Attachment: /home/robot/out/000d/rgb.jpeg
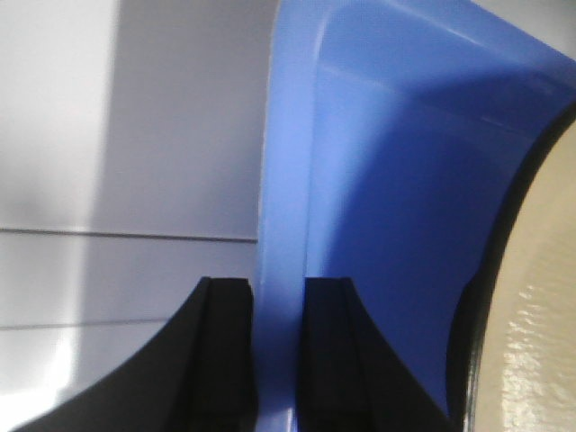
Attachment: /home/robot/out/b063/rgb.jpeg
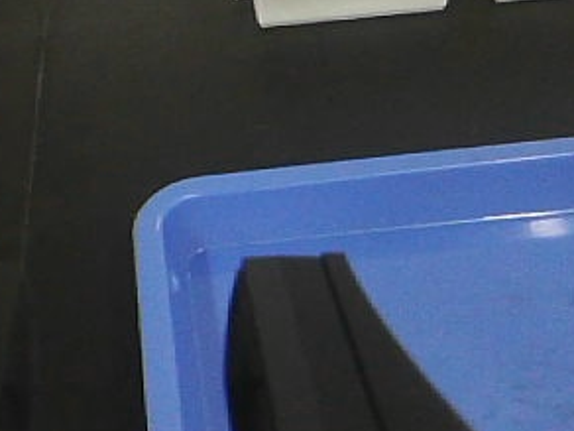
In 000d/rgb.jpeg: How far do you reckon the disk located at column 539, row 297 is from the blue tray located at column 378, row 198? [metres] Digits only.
0.067
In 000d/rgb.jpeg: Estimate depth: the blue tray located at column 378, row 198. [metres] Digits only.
0.184
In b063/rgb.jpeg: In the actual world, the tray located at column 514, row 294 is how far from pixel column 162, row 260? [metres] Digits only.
0.164
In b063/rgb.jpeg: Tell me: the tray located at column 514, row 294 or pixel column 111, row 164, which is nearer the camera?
tray located at column 514, row 294
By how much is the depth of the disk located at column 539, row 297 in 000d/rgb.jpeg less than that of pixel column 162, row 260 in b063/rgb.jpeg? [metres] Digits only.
0.309
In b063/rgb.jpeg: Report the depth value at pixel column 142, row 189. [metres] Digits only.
0.547
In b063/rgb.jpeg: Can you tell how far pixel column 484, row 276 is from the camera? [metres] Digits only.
0.494
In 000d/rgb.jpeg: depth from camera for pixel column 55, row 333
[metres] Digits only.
0.187
